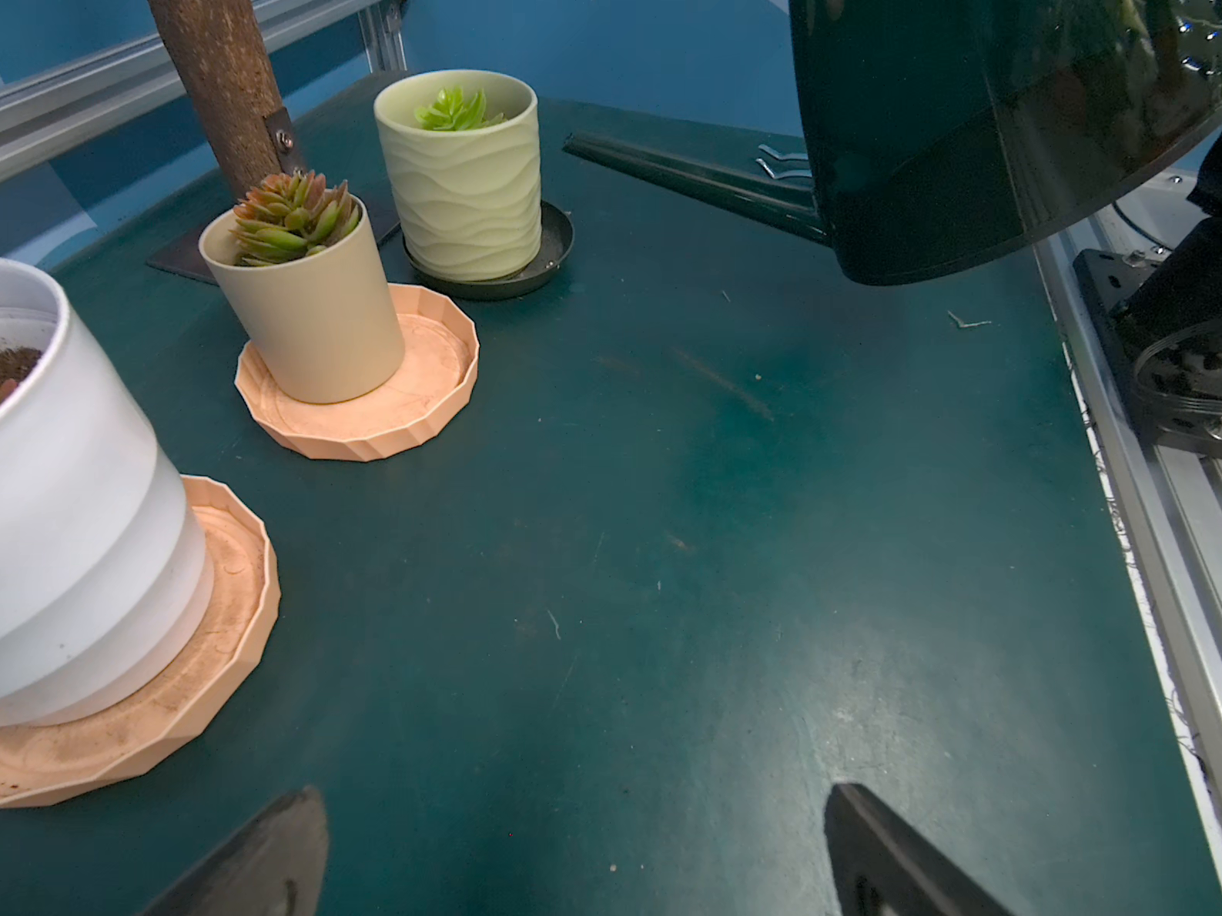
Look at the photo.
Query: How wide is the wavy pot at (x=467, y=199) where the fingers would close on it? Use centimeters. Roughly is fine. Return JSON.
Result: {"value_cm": 10}
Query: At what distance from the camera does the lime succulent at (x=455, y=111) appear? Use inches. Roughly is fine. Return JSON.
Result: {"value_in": 14}
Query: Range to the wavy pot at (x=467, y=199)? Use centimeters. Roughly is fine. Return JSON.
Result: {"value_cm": 33}
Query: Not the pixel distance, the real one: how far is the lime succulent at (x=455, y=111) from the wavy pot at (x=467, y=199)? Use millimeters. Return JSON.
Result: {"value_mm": 70}
